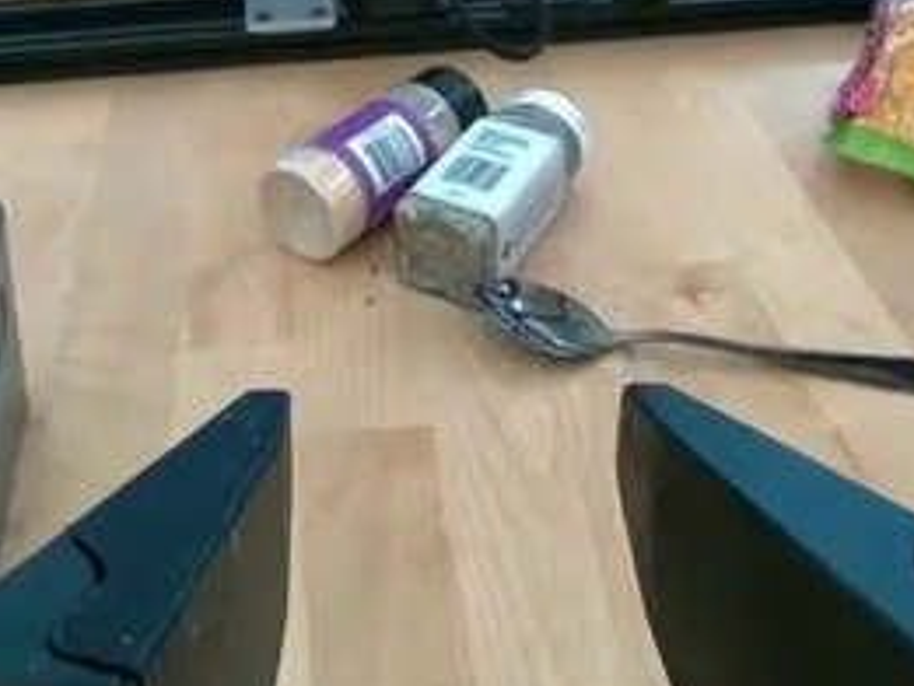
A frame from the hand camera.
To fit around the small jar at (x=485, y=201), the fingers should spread 5.1 centimetres.
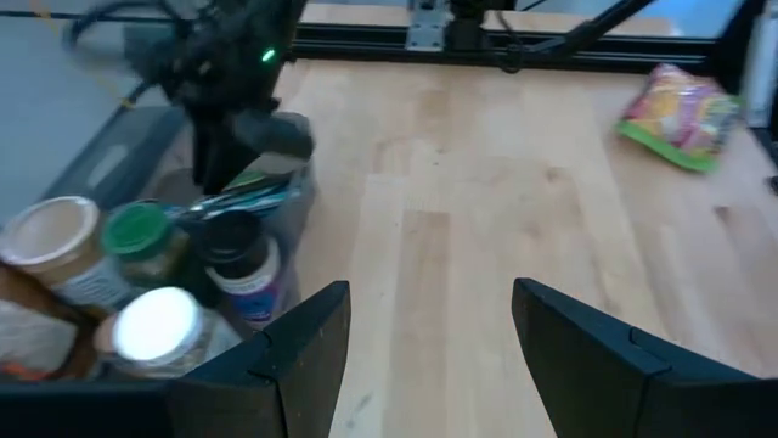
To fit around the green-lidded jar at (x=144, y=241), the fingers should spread 6.2 centimetres.
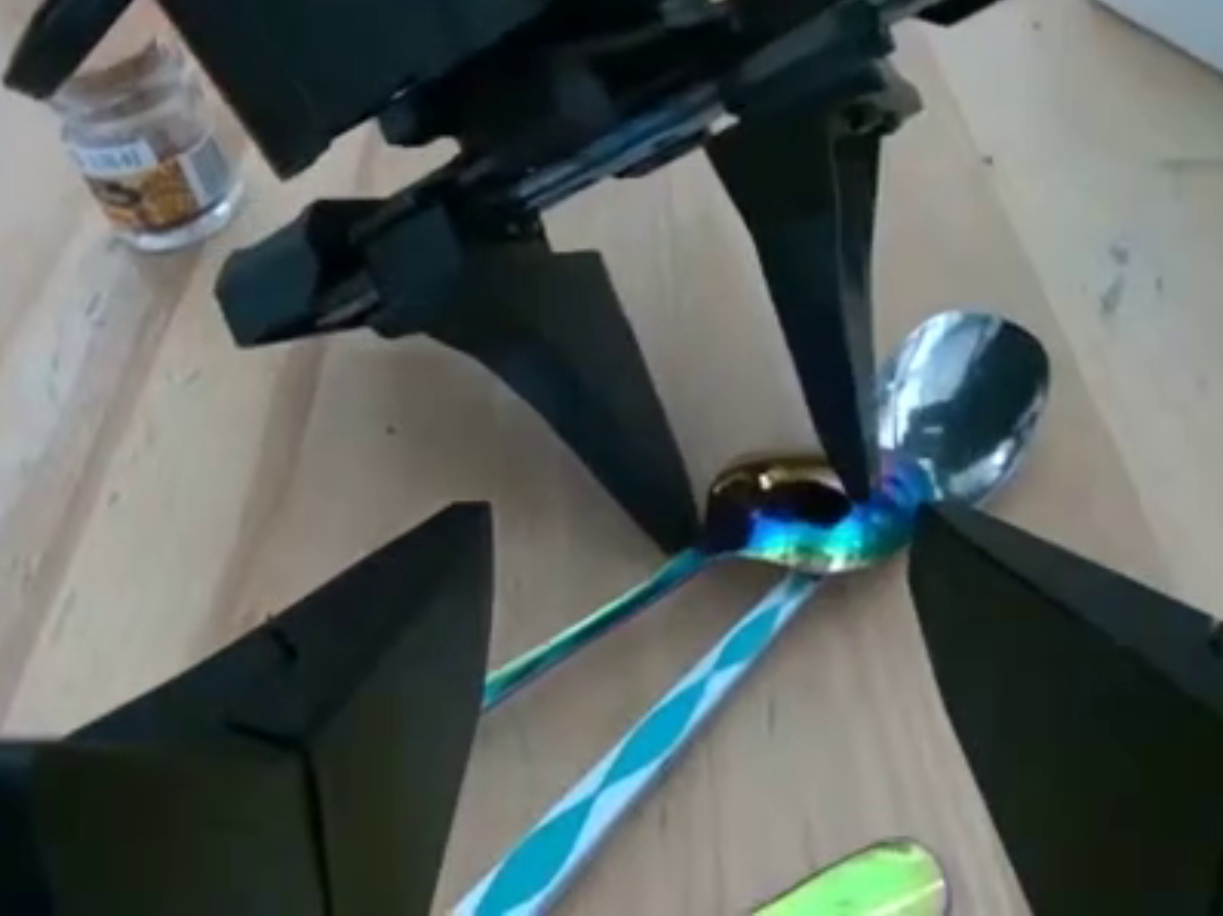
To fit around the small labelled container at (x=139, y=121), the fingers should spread 3.9 centimetres.
